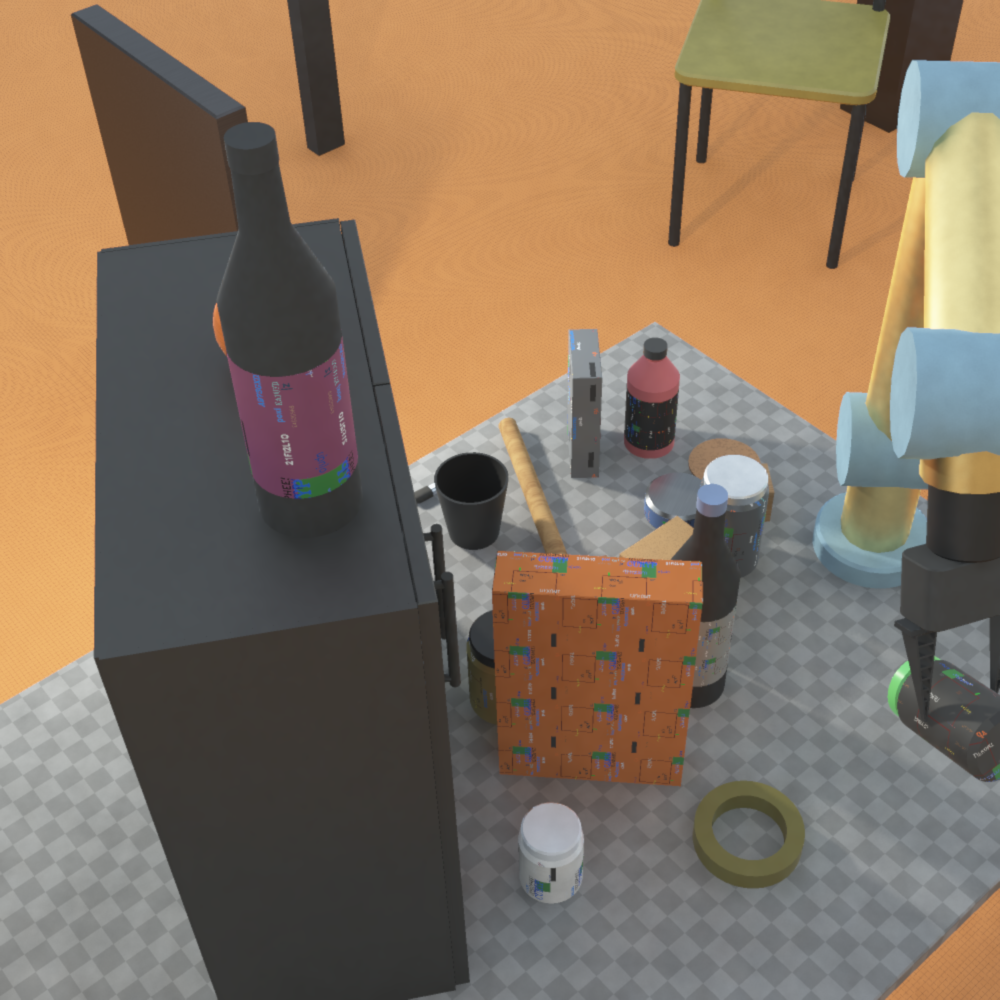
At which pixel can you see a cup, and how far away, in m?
[472,486], 1.786 m

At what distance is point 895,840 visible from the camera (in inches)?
57.90

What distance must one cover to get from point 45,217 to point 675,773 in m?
2.69

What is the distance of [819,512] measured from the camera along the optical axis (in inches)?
69.18

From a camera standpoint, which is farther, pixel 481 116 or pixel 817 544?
pixel 481 116

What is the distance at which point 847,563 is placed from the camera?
1697 millimetres

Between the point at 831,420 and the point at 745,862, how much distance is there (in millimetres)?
1724

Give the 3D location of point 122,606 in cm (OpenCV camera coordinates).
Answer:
(-25.8, 7.3, 97.4)

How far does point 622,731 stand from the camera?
146.1 centimetres

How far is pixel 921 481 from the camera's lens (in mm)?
1602

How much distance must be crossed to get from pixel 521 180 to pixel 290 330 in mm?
2889

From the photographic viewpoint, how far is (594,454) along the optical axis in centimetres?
182.6

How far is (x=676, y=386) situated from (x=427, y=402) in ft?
4.35

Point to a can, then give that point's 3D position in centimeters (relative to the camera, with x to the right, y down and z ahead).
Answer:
(671,498), at (21.4, -0.2, 177.7)

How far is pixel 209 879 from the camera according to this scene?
1.15 meters

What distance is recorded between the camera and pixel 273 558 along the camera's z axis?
1001 millimetres

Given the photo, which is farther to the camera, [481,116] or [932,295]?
[481,116]

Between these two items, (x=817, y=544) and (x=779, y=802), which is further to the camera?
(x=817, y=544)

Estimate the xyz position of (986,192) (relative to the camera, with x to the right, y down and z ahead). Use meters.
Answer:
(0.421, -0.266, 1.234)
